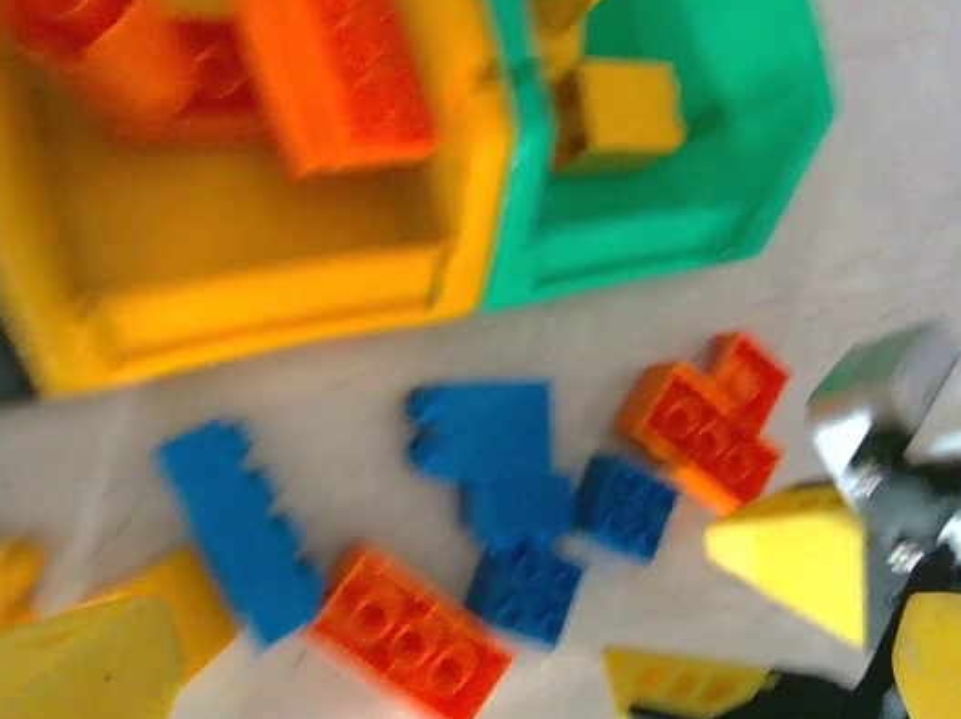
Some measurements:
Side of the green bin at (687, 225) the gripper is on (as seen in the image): left
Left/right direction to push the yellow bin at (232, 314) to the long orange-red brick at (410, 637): right.
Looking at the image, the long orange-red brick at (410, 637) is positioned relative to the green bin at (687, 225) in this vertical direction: down.
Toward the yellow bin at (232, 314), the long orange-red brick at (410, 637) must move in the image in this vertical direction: up.
